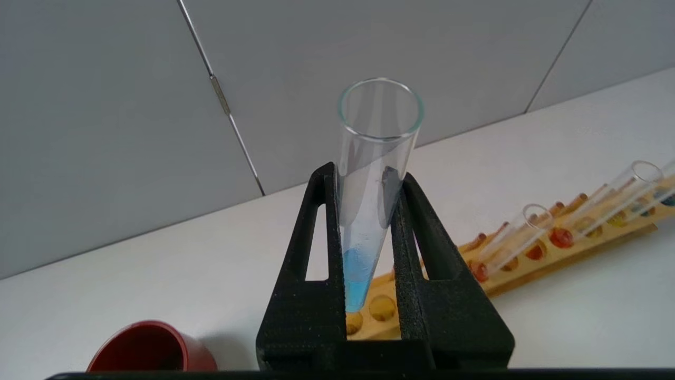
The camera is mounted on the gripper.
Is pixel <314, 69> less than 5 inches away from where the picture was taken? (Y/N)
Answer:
N
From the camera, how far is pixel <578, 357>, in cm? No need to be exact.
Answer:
34 centimetres
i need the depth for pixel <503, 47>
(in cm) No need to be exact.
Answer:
38 centimetres
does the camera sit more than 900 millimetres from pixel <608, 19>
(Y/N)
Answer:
N
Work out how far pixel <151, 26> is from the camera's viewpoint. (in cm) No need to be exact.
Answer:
25 centimetres
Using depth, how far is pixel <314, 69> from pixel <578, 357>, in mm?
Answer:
384 millimetres
